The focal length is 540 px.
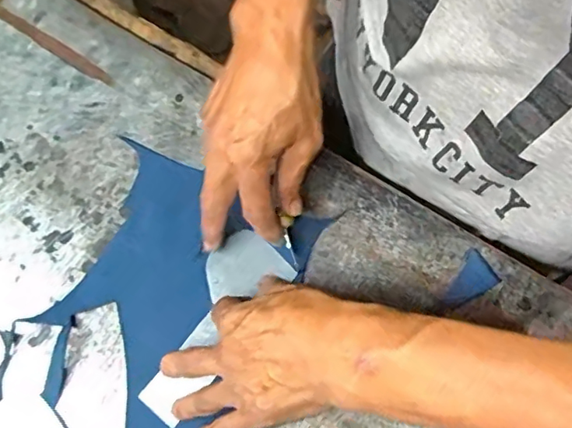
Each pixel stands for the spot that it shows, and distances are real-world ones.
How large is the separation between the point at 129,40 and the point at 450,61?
0.321 meters

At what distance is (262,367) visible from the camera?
1.033ft

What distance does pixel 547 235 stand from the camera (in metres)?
0.320

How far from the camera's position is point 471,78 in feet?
0.961

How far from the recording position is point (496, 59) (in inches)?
10.67

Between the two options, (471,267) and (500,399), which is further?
(471,267)

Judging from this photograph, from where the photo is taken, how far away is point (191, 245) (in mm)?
442

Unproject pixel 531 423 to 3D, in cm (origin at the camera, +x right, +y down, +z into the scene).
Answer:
(10.5, 9.0, 22.0)

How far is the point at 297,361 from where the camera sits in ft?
0.964

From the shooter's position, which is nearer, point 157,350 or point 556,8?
point 556,8

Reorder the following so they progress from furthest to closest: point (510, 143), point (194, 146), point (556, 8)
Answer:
1. point (194, 146)
2. point (510, 143)
3. point (556, 8)

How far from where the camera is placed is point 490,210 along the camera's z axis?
0.353 metres

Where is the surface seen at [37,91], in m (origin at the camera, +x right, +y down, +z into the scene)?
(-0.214, -0.107, 0.504)

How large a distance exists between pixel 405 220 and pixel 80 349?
0.873ft

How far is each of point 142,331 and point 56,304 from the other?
0.070 meters

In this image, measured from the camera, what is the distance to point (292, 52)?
34.1 centimetres

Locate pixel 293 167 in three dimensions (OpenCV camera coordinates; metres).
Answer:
(0.006, -0.032, 0.376)

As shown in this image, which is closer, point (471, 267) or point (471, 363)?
point (471, 363)

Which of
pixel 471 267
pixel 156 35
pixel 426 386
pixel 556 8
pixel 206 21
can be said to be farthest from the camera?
pixel 206 21

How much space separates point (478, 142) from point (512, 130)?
2.7cm

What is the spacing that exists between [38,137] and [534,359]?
1.429 feet

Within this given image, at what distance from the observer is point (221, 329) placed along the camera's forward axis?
341mm

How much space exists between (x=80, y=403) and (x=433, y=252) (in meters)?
0.284
